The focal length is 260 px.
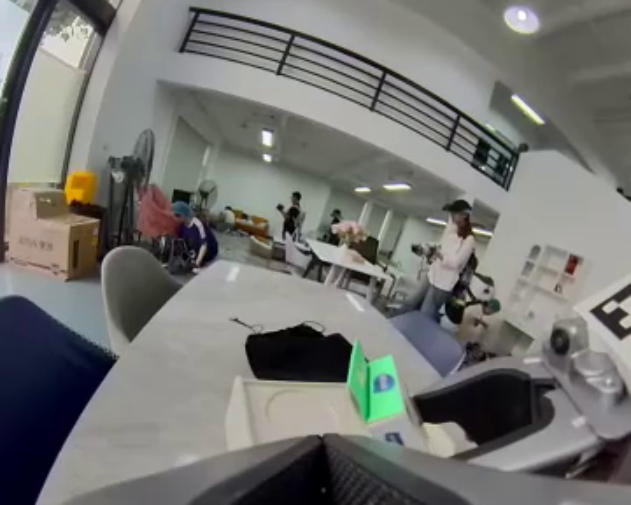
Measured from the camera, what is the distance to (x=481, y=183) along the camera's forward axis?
3.984 meters

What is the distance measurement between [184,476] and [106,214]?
3192mm

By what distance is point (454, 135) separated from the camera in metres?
3.869

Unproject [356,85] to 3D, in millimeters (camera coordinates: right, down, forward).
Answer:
(573, -2411, 3598)

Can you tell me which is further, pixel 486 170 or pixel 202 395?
pixel 486 170

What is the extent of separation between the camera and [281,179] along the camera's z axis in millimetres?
5445

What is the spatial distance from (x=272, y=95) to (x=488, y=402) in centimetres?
401.5

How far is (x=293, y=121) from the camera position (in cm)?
395.3

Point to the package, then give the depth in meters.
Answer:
(374,386), 0.131 meters

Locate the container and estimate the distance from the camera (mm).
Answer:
(276, 411), 239 mm

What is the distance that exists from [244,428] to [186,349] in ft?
0.835

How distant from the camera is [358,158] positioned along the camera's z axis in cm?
451.6

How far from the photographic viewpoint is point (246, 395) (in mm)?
241

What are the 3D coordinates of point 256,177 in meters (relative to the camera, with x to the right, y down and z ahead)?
(-1.179, -1.538, 5.380)

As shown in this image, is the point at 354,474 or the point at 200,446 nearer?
the point at 354,474

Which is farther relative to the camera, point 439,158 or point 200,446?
point 439,158

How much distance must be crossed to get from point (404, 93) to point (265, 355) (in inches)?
171.54

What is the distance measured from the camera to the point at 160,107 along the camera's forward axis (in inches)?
135.54

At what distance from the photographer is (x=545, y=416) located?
0.100m
